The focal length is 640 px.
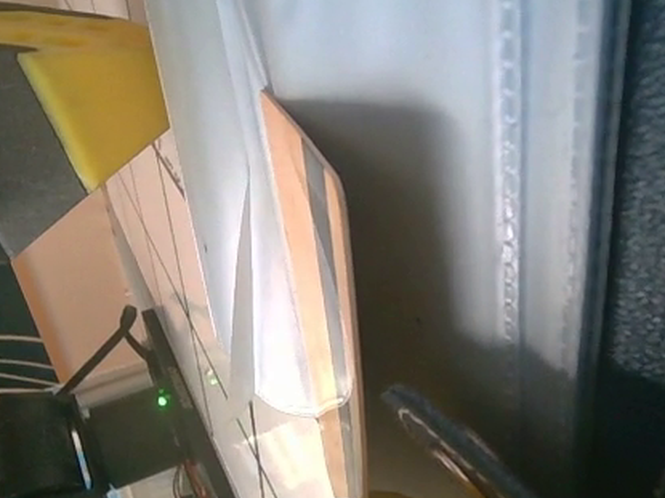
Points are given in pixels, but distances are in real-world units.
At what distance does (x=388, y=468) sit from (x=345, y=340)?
0.084ft

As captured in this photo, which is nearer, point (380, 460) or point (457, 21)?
point (457, 21)

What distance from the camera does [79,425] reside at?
16.90 inches

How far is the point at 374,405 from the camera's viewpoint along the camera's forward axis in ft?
0.341

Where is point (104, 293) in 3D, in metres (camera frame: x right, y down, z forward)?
(-0.270, 0.054, 0.758)

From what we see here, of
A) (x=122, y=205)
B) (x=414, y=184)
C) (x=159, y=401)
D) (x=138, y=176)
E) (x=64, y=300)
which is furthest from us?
(x=64, y=300)

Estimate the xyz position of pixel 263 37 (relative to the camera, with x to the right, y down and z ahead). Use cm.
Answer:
(-1.0, -3.2, 10.0)

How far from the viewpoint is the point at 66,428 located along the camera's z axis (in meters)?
0.421

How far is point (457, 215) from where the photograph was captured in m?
0.077

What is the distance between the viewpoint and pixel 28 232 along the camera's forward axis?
0.172 metres

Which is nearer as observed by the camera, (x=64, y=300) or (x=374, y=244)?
(x=374, y=244)

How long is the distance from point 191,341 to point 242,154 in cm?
25.3

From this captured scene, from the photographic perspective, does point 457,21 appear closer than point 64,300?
Yes

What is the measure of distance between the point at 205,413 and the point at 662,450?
0.370 metres

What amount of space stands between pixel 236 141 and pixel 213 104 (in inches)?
0.41

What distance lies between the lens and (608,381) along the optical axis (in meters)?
0.063

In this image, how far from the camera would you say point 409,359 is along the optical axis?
98 mm

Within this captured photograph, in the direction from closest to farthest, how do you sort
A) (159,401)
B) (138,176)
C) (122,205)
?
(138,176)
(159,401)
(122,205)

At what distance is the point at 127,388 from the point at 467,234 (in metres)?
0.447

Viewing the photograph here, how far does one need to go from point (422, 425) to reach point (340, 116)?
4.4 centimetres

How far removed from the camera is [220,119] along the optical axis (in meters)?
0.127

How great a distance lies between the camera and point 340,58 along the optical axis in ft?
0.278

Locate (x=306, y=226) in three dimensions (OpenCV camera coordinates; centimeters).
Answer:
(-0.4, -0.3, 9.6)
